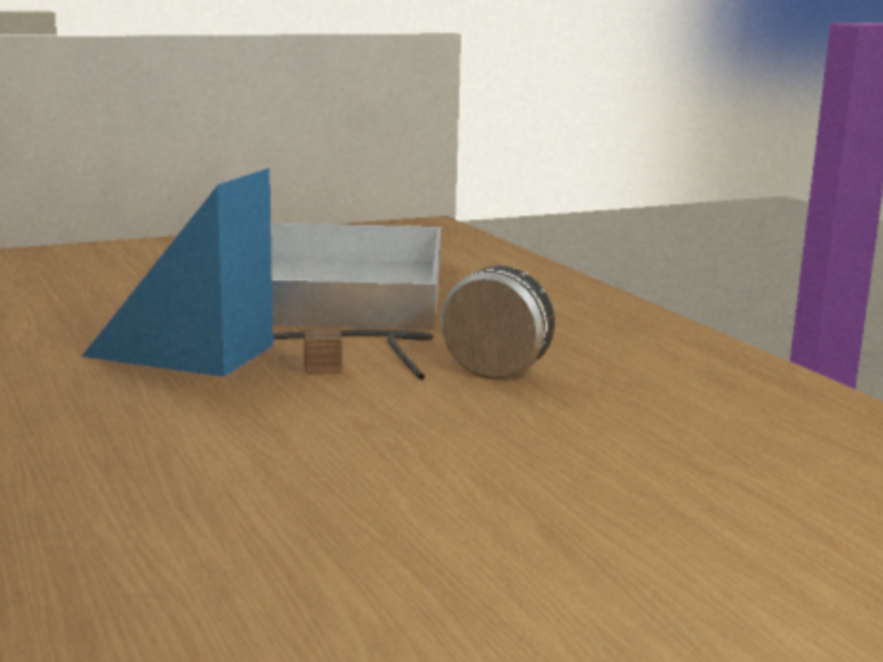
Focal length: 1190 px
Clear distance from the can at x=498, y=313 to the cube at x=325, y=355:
78 millimetres
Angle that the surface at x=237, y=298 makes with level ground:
90 deg
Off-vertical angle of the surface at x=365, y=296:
0 deg
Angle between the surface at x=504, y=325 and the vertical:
0 deg
